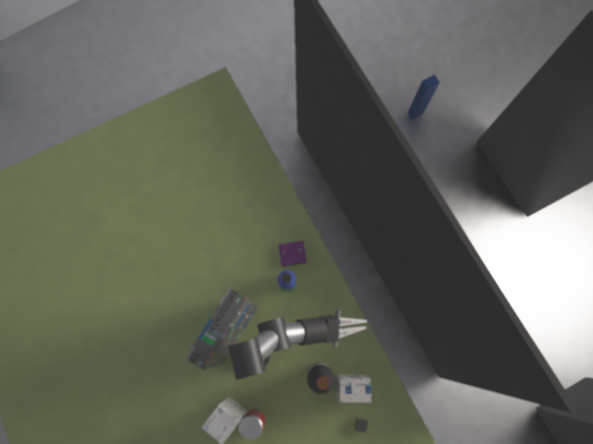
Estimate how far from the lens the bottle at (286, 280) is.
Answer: The depth is 141 centimetres.
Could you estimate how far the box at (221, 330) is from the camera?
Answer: Maybe 120 centimetres.
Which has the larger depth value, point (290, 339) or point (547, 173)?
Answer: I think point (547, 173).
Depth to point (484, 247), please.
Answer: 244 centimetres from the camera.
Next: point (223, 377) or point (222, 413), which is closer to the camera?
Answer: Closer: point (222, 413)
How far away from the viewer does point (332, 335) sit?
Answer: Estimated at 121 centimetres.
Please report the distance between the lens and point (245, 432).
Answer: The depth is 131 centimetres.
